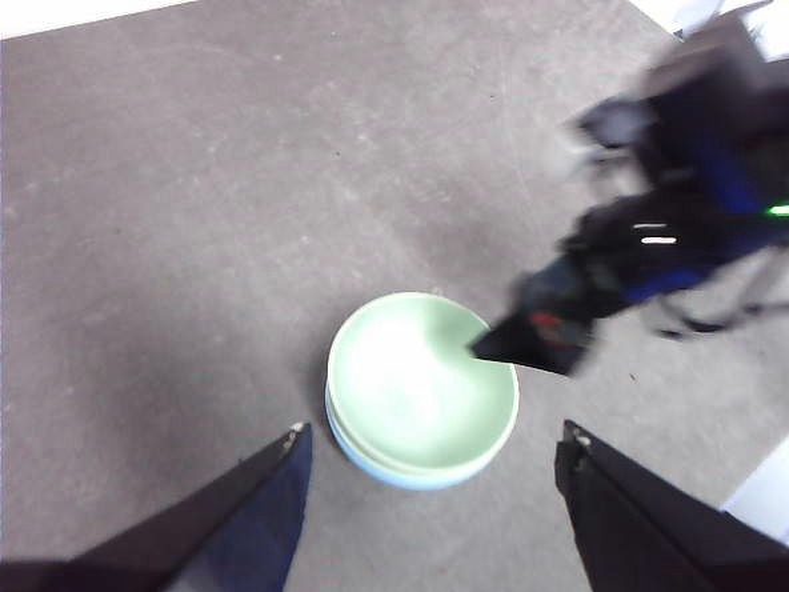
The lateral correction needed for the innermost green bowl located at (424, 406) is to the left.
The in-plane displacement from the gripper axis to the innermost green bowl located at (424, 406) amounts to 1.1 centimetres left and 16.5 centimetres down.
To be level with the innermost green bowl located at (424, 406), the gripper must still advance 32.8 centimetres.
